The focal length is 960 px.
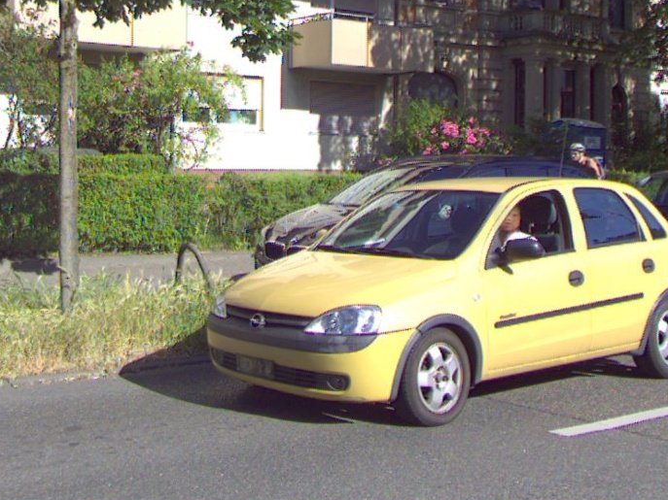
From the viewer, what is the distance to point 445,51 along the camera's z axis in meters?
28.5

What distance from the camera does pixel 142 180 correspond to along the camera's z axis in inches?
520

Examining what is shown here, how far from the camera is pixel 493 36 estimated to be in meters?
29.3

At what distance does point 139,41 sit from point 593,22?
16.9 m

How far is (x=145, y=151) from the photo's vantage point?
15.6 m

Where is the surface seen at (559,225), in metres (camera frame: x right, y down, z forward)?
(1.55, -0.19, 7.37)

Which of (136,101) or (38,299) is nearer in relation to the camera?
(38,299)

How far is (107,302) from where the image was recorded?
337 inches

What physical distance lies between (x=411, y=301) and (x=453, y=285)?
360 mm

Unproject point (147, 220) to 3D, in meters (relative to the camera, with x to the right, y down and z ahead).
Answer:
(-2.62, -0.36, 13.42)

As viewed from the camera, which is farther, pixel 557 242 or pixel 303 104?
pixel 303 104

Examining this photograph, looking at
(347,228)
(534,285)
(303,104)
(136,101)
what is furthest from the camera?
(303,104)

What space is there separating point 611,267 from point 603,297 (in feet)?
1.07

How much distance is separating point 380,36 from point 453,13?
465cm

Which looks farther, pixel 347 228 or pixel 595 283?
pixel 347 228

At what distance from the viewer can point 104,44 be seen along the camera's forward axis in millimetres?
20755

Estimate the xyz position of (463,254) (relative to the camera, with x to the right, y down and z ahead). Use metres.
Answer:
(0.77, 0.01, 6.36)

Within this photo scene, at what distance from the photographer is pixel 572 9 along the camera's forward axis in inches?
1186

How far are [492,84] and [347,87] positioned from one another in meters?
5.45

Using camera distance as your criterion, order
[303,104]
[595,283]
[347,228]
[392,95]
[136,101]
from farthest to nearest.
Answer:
[392,95]
[303,104]
[136,101]
[347,228]
[595,283]

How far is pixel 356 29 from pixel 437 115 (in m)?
2.87

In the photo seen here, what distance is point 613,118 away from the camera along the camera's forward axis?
32.7 metres

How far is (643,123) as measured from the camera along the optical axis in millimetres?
33854
